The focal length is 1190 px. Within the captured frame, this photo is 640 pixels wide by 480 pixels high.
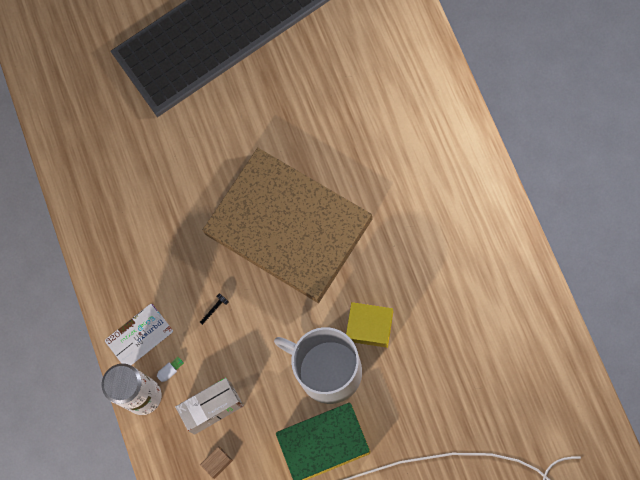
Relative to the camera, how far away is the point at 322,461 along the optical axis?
1.597 m

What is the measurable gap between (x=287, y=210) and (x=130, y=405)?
1.170 ft

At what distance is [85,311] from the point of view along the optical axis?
5.633 ft

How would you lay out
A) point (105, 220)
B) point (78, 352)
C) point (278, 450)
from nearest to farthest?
point (278, 450), point (105, 220), point (78, 352)

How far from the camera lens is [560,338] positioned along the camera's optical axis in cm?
165.1

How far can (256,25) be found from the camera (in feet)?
5.895

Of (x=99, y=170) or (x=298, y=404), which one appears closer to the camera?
(x=298, y=404)

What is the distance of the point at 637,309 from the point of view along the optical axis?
2313mm

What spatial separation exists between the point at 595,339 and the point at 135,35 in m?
1.079

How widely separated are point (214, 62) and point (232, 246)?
0.292 m

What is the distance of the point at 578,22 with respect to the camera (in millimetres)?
2477

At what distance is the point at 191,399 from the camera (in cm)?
162.0

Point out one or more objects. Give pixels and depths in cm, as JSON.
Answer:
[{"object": "card", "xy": [139, 335], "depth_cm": 170.0}, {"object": "mug", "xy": [325, 364], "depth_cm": 166.4}]

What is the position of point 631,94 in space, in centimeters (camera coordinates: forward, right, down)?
(242.7, 63.7, -29.7)

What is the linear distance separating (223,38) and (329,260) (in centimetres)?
38.7

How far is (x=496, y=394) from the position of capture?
1.638 m

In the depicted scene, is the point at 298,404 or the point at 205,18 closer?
the point at 298,404

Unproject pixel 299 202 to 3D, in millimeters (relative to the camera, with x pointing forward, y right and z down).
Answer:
(1703, -29, -54)
